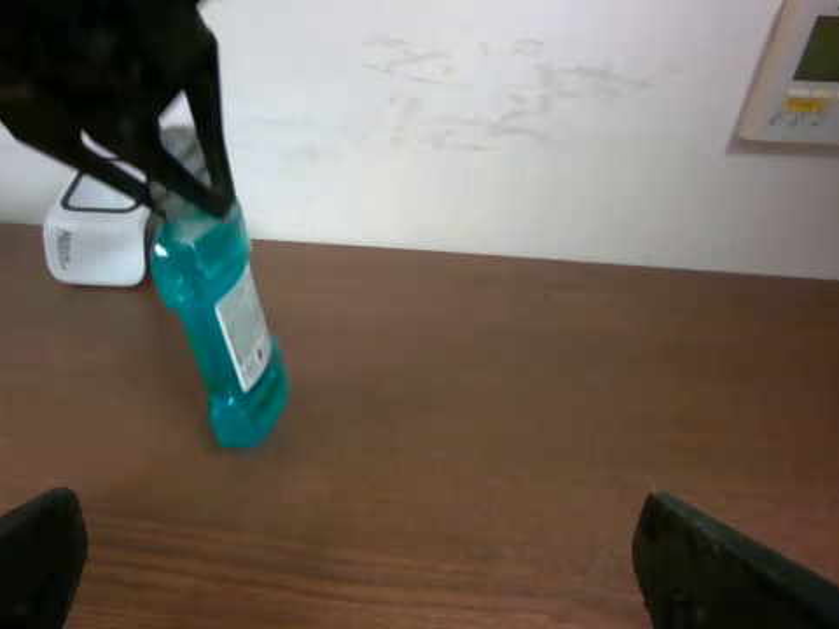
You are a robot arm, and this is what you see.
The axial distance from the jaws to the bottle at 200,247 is 18.7 cm.
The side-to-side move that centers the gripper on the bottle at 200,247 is 7.6 cm left.
